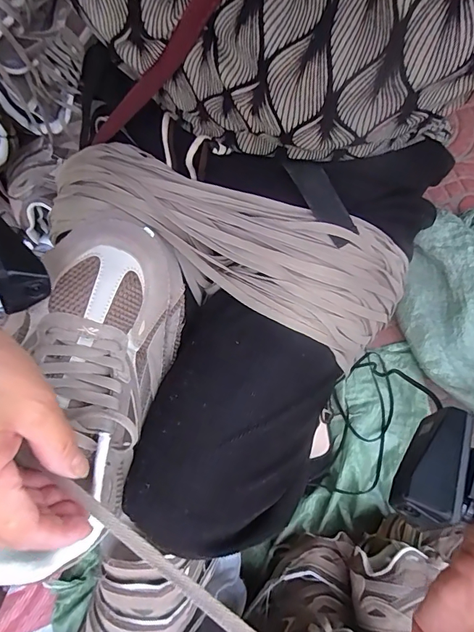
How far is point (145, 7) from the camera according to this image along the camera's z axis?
0.659 ft

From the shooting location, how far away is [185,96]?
26.4cm

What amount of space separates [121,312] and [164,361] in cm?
7.2

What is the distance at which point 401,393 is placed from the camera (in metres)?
0.776

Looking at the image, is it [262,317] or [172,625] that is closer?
[262,317]

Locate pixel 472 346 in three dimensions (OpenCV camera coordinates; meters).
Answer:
(0.454, 0.059, 0.785)

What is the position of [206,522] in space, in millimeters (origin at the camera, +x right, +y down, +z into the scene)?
(-21, 140, 276)

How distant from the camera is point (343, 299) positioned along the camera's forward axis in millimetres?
334

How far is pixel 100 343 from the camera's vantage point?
29.9cm

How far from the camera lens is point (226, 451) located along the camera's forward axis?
28.5cm

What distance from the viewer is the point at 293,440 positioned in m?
0.315

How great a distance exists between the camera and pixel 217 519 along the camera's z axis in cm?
27.9

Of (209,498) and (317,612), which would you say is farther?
(317,612)

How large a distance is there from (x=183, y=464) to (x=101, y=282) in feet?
0.468

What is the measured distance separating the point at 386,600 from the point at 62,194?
0.583m

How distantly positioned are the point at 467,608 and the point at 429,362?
2.009 ft

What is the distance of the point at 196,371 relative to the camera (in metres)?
0.319

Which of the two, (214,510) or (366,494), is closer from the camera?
(214,510)

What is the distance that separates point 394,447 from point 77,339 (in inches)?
25.86

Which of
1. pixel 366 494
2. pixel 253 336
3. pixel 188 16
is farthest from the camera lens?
pixel 366 494

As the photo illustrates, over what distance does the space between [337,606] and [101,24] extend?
698 mm

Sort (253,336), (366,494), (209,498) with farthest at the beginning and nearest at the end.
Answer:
(366,494) → (253,336) → (209,498)

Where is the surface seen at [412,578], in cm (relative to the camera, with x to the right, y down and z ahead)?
(22.0, 33.0, 51.1)
